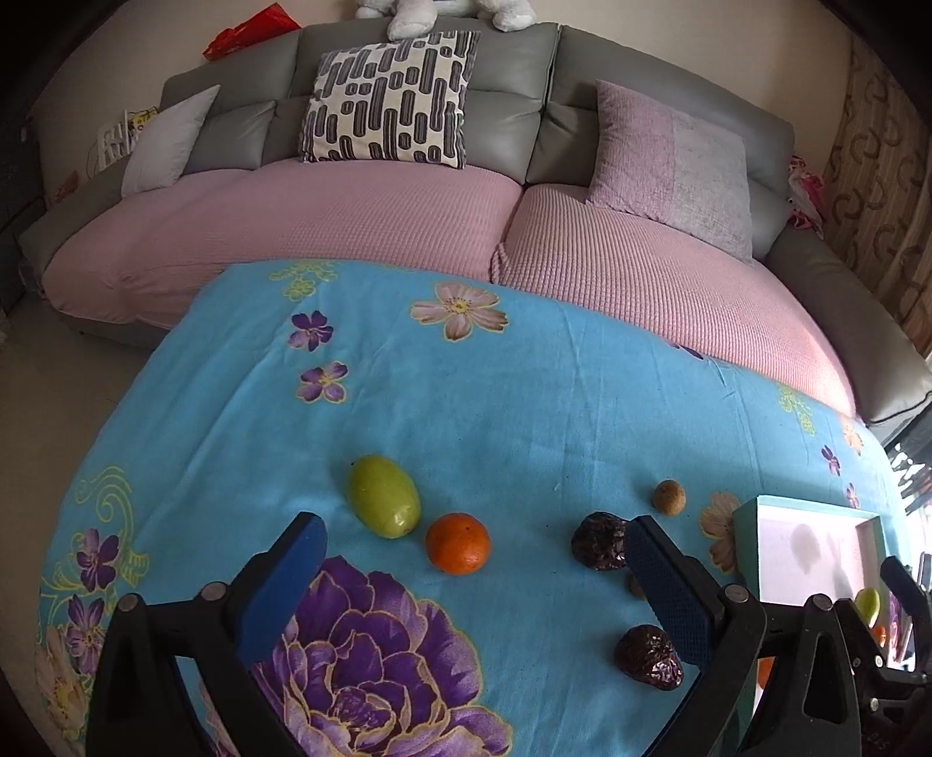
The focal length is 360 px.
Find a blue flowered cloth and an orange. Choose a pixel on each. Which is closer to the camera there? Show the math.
Blue flowered cloth: at (529, 413), depth ≈ 25.9 cm
Orange: at (458, 543), depth ≈ 17.7 cm
Compare the depths: 17.7 < 25.9
Closer to the camera: orange
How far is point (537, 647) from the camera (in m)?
0.16
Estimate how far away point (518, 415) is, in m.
0.26
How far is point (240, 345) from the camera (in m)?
0.26
